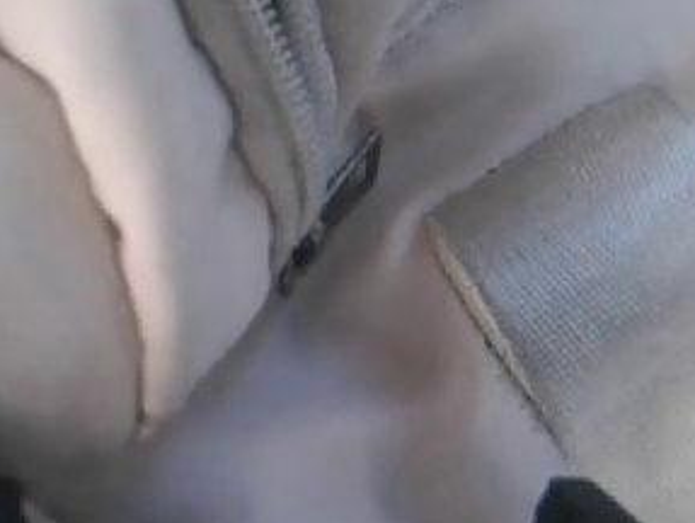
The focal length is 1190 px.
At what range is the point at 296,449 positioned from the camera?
13.2 centimetres

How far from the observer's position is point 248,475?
12.9 centimetres

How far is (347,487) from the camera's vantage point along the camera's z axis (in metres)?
0.134

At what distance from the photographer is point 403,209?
0.458ft

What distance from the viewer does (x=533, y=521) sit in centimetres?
12.9

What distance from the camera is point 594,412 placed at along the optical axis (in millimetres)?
140

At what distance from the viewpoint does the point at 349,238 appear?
139 millimetres
